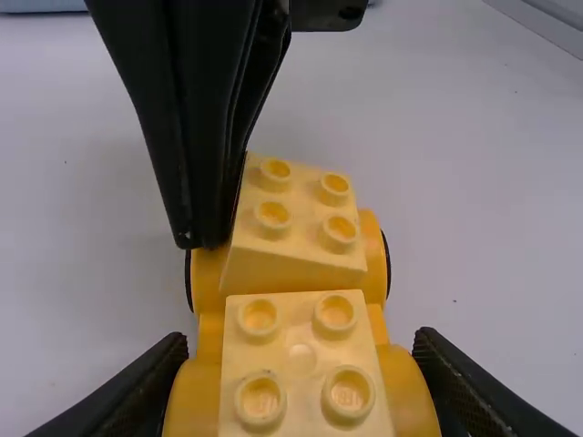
distance from camera to the surface at x=240, y=108 (inches)? Tell me briefly.
Close to 4.0 inches.
What is the distance between the surface at x=329, y=286 and the surface at x=299, y=417, measured point to point (inches)? Tell me briefly.
Just about 1.2 inches.
what depth is the surface at x=299, y=417 at
(Unit: inches) Answer in a sentence.
That's 2.5 inches.
